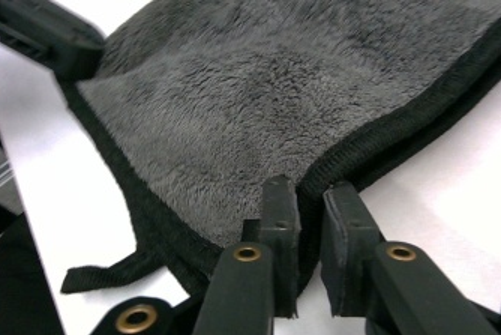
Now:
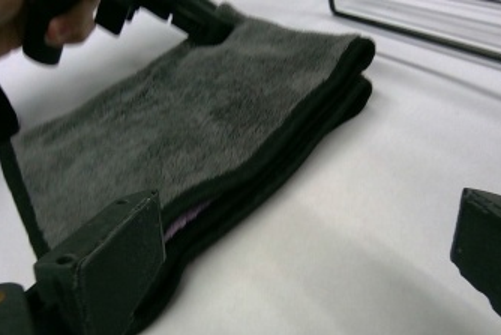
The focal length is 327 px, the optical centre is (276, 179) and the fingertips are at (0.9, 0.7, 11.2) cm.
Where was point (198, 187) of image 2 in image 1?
[362, 129]
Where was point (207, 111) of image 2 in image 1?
[344, 35]
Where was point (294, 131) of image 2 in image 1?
[492, 56]
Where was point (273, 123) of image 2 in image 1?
[455, 49]
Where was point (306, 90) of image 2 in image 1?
[500, 8]
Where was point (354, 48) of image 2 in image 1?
out of view
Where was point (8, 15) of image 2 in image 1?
out of view
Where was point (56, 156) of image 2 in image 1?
[131, 82]
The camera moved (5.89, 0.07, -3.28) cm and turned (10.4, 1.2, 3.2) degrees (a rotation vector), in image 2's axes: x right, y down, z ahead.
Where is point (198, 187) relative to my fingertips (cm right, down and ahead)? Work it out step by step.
Same point in image 1: (362, 129)
Lens distortion: small
With the camera's turn undone = (362, 129) rotated by (-10.4, -1.2, -3.2) degrees = (352, 184)
Disparity in x = 352 - 198 = 154 px
Pixels from centre = 352 - 276 = 76 px
Depth = (focal length × move right - pixels from centre × move ahead) / disparity = (327 × 5.89 - 76 × (-3.28)) / 154 = (1926.03 - (-249.28)) / 154 = 2175.31 / 154 = 14.1 cm
Right of the camera = (x - centre x) × depth / focal length = (198 - 276) × 14.1 / 327 = -3.4 cm
Down from the camera = (y - centre y) × depth / focal length = (187 - 179) × 14.1 / 327 = 0.3 cm
Offset = (right, down, depth) - fingertips = (-3.4, 0.3, 14.1) - (0.9, 0.7, 11.2) = (-4.3, -0.4, 2.9) cm
Between the fingers? no
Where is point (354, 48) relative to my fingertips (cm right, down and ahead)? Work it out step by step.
Same point in image 1: out of view, so can't triangulate
Estimated depth ≈ 17.1 cm
Right of the camera = (x - centre x) × depth / focal length = (354 - 276) × 17.1 / 327 = 4.1 cm
Down from the camera = (y - centre y) × depth / focal length = (48 - 179) × 17.1 / 327 = -6.9 cm
Offset = (right, down, depth) - fingertips = (4.1, -6.9, 17.1) - (0.9, 0.7, 11.2) = (3.2, -7.6, 5.9) cm
Between the fingers? no
